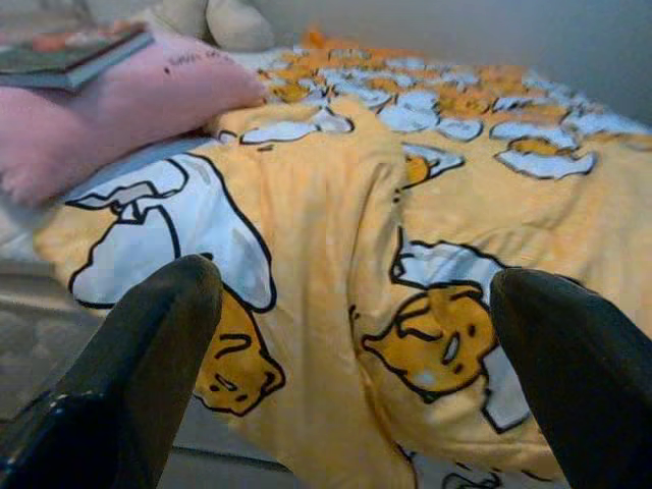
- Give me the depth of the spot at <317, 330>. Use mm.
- 387 mm.
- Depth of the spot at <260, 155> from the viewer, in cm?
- 50.7 cm.
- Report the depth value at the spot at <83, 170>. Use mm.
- 461 mm.
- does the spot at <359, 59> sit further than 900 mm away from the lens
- Yes.
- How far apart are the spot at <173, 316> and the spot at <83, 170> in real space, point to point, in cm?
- 46.8 cm.
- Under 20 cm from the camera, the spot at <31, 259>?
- No.
